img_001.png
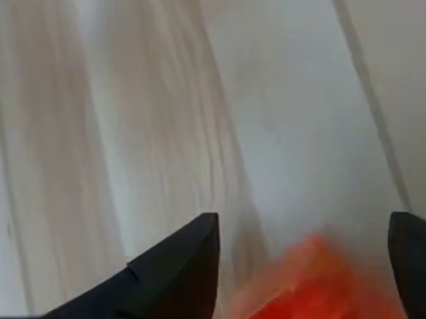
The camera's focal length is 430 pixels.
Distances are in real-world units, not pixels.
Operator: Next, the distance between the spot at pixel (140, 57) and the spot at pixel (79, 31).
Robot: As the crow flies, the spot at pixel (140, 57) to the spot at pixel (79, 31) is 1 inch.
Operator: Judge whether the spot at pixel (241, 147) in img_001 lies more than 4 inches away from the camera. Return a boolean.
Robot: True
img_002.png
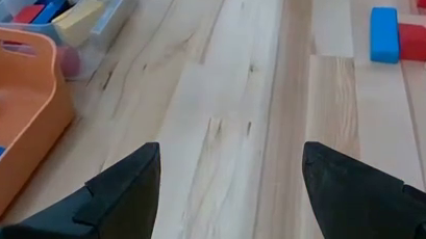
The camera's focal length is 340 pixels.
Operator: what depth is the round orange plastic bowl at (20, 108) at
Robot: The camera sees the round orange plastic bowl at (20, 108) at a depth of 13 inches.
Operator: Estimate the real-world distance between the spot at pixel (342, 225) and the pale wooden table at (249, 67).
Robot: The distance separating the spot at pixel (342, 225) and the pale wooden table at (249, 67) is roughly 11 inches.
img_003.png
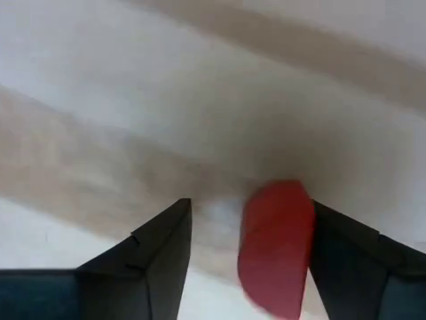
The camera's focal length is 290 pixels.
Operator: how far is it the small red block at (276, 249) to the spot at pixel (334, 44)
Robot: Taking depth into account, the small red block at (276, 249) and the spot at pixel (334, 44) are 3 inches apart.
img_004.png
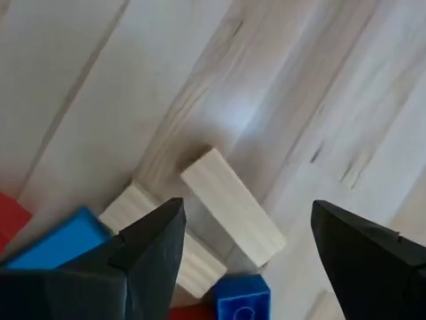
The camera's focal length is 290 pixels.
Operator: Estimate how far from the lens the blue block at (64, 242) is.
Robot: The z-distance from the camera to the blue block at (64, 242) is 6 inches.
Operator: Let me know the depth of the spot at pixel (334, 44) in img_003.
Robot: The camera is separated from the spot at pixel (334, 44) in img_003 by 4 inches.
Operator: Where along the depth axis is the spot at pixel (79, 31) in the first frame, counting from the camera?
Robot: In camera coordinates, the spot at pixel (79, 31) in the first frame has a depth of 6 inches.
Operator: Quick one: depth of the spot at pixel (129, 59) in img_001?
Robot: The z-distance from the camera to the spot at pixel (129, 59) in img_001 is 6 inches.
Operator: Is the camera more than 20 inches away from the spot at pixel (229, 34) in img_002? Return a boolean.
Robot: False
